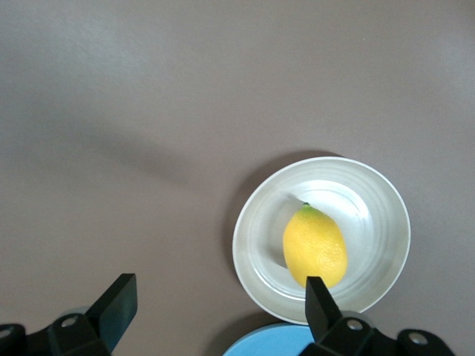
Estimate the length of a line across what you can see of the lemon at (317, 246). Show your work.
Real size ≈ 6.1 cm
Opposite edges: (283, 246), (345, 246)
Size in pixels = 345 - 283 = 62 px
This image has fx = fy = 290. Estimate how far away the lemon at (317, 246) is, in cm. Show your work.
Depth = focal length * real size / size in pixels = 290 * 6.1 / 62 = 28.5 cm
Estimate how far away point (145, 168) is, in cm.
31.3
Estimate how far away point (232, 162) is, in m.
0.317
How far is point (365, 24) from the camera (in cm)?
29.5
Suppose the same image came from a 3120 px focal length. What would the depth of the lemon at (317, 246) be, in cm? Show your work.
Depth = focal length * real size / size in pixels = 3120 * 6.1 / 62 = 307.0 cm
